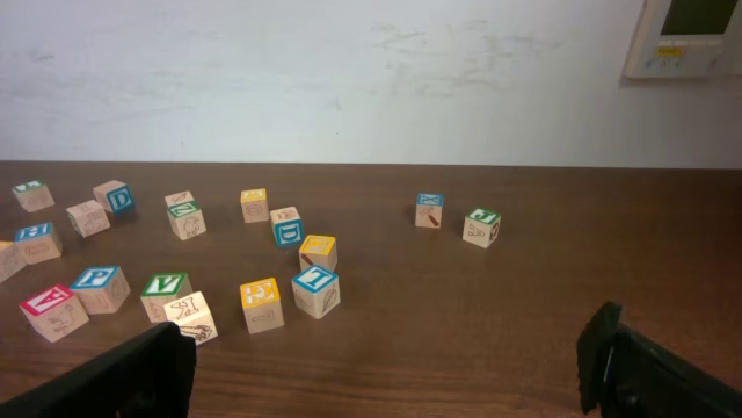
Query: If the cube seen at (315,283) tows the block seen at (52,309) behind it, which way is the pair heading in the image, left or right? Answer in JSON.
Result: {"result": "right"}
Query: If you cut the photo vertically between the cube seen at (315,283) and the block seen at (52,309), would the block seen at (52,309) be on the right-hand piece? Answer in JSON.
Result: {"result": "no"}
